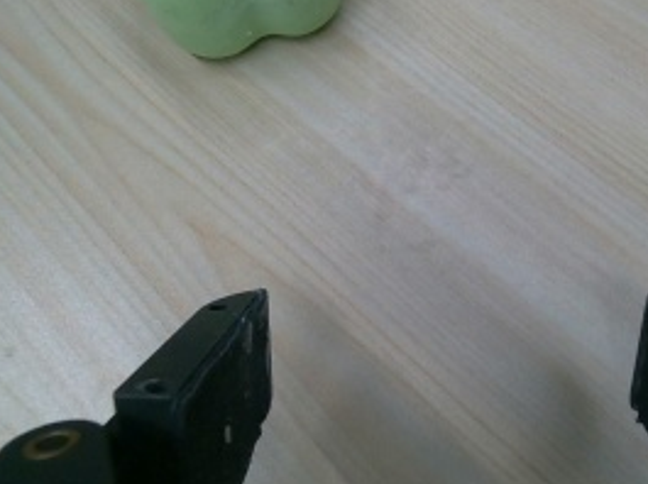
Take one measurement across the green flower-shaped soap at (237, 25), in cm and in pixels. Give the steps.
Actual span ≈ 4.1 cm
Edges: (160, 25), (324, 25)
Apparent span = 324 - 160 = 164 px
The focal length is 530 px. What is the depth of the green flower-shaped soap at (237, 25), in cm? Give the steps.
Distance = focal length · actual span / apparent span = 530 · 4.1 / 164 = 13.2 cm
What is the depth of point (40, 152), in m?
0.141
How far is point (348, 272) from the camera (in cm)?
12.9
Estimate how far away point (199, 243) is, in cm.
13.2
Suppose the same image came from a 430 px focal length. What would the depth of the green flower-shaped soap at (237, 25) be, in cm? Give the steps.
Distance = focal length · actual span / apparent span = 430 · 4.1 / 164 = 10.7 cm
